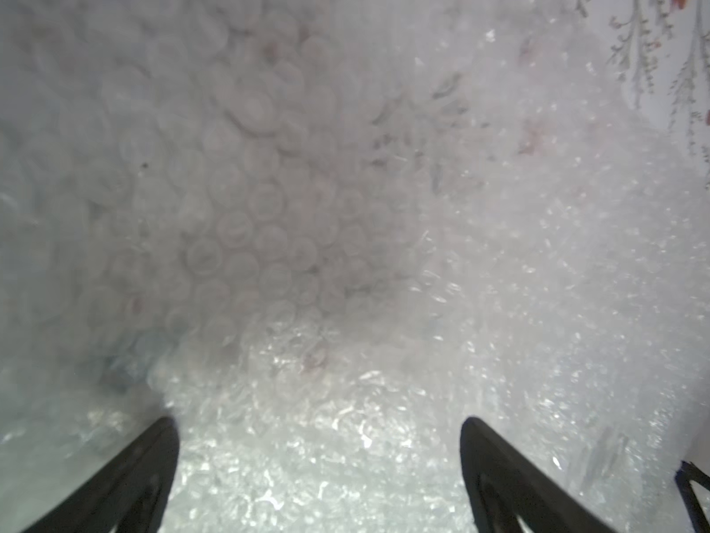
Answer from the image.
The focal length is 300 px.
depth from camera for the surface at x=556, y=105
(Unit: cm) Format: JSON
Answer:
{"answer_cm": 12.7}
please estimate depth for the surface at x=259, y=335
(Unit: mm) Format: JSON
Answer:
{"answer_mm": 94}
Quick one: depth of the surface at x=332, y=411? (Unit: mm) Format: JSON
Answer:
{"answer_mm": 114}
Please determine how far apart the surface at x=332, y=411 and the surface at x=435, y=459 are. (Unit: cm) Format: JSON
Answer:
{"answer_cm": 6.9}
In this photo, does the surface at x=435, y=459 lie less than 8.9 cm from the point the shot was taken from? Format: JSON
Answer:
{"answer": false}
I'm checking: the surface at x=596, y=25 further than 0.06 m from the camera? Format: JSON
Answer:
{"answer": true}
